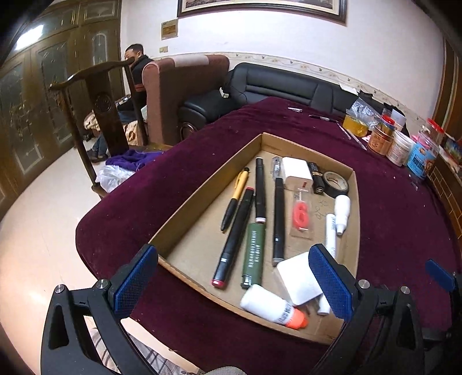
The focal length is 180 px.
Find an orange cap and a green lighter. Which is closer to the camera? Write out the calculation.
Orange cap: at (299, 320), depth ≈ 12.8 cm
Green lighter: at (252, 270), depth ≈ 17.1 cm
Depths: 12.8 < 17.1
Answer: orange cap
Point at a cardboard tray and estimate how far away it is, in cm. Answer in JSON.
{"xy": [190, 242], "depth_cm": 20.2}
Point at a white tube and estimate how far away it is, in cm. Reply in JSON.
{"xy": [342, 201], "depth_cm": 23.5}
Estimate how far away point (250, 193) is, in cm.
24.9
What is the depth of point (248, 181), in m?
0.286
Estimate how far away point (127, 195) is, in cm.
24.0
